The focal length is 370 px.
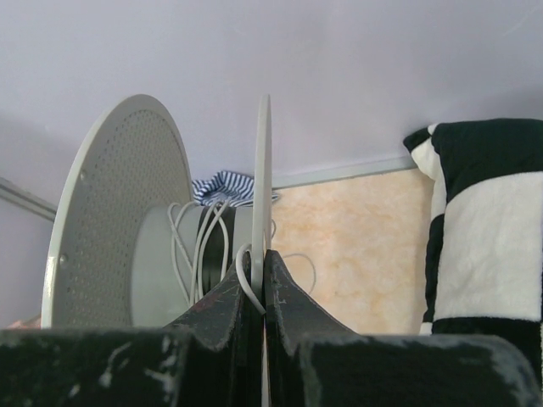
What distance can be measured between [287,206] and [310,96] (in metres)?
0.215

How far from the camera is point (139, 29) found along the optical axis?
1.498 ft

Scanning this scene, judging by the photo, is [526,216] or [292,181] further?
[292,181]

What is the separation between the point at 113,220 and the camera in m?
0.146

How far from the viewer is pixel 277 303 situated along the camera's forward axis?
0.295 ft

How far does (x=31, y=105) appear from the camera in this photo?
1.928 feet

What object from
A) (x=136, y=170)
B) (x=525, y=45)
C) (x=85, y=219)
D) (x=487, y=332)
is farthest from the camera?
(x=525, y=45)

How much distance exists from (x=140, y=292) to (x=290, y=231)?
507mm

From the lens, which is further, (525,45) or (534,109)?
(534,109)

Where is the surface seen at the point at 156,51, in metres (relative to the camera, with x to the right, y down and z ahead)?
(-0.153, -0.203, 0.487)

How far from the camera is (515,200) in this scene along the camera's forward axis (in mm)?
366

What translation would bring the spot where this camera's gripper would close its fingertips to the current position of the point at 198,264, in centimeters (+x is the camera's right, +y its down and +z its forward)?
(-2.7, 0.5, 0.9)

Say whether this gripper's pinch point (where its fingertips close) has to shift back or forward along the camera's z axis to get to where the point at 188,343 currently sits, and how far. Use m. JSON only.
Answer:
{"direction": "back", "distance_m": 0.113}

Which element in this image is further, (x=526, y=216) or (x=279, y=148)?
(x=279, y=148)

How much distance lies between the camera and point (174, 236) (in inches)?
6.47

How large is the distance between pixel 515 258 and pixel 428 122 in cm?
30.6

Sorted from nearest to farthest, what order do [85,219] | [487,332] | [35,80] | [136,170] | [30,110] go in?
[85,219] < [136,170] < [487,332] < [35,80] < [30,110]

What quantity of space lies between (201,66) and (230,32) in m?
0.072

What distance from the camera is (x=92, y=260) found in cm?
13.0

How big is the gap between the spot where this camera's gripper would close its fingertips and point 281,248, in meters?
0.504

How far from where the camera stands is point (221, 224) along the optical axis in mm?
162

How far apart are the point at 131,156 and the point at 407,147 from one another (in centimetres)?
52.6

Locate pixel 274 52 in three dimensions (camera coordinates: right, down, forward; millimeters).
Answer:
(4, -198, 482)

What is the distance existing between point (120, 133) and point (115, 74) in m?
0.433

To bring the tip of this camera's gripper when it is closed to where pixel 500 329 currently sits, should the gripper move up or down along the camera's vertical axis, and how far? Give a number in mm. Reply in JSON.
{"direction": "down", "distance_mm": 90}

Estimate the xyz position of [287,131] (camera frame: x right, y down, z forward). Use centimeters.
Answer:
(2.6, -12.1, 62.2)

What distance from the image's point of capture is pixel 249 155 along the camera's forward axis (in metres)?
0.688
